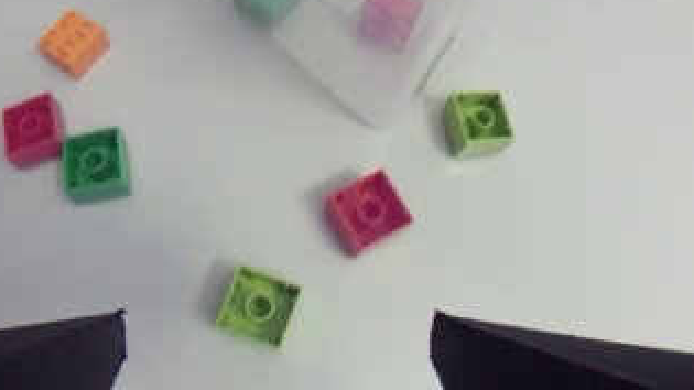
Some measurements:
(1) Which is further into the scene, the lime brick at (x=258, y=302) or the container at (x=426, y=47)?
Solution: The lime brick.
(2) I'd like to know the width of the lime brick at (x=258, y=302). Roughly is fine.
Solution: 3 cm.
